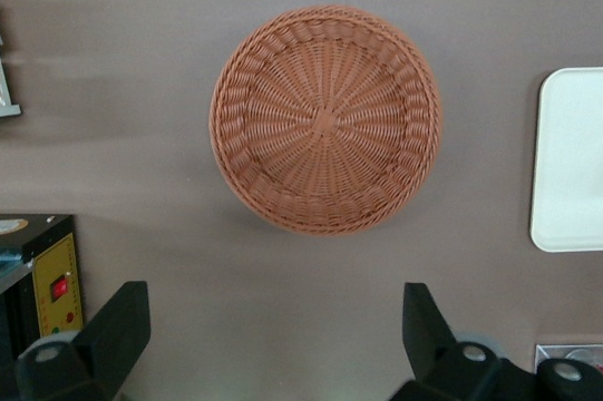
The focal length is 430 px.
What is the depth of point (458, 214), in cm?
62.6
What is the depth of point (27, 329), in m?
0.518
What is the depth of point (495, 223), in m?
0.629
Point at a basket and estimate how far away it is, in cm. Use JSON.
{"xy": [327, 111], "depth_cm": 58.5}
